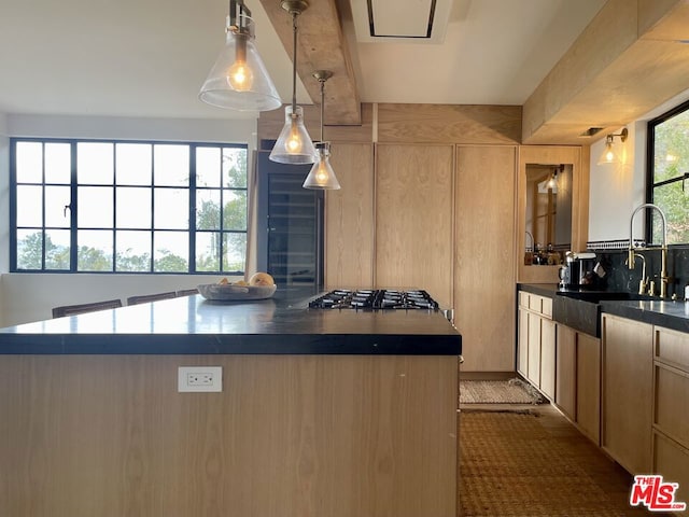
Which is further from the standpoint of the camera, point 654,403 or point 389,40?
point 389,40

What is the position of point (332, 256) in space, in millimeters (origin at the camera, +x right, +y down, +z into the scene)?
(-115, -15, 3770)

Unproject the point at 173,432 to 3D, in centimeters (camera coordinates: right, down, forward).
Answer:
(-45, 46, 108)

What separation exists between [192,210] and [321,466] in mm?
3993

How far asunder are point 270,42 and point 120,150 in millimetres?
2705

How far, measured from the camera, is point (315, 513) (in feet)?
3.51

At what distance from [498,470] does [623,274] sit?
6.07 feet

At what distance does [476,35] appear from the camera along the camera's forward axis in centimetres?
253

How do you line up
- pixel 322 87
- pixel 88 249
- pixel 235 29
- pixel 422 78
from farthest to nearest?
pixel 88 249 → pixel 422 78 → pixel 322 87 → pixel 235 29

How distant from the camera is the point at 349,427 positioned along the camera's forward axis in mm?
1076

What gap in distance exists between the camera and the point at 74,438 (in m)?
1.07

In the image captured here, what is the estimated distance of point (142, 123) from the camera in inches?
173

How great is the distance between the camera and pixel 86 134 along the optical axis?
4375 mm

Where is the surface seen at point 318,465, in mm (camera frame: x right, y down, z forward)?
(-70, 546, 1072)

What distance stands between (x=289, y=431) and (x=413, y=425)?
0.33 m

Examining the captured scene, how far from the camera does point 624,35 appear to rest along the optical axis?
6.34 feet

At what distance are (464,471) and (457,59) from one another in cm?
263

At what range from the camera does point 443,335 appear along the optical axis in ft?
3.54

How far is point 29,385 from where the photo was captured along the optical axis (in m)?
1.07

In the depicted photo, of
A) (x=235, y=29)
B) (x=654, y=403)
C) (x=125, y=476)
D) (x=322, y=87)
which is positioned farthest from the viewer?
(x=322, y=87)

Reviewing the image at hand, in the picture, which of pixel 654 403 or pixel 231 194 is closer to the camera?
pixel 654 403

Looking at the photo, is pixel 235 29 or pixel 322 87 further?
pixel 322 87

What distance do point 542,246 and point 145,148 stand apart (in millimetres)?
4283
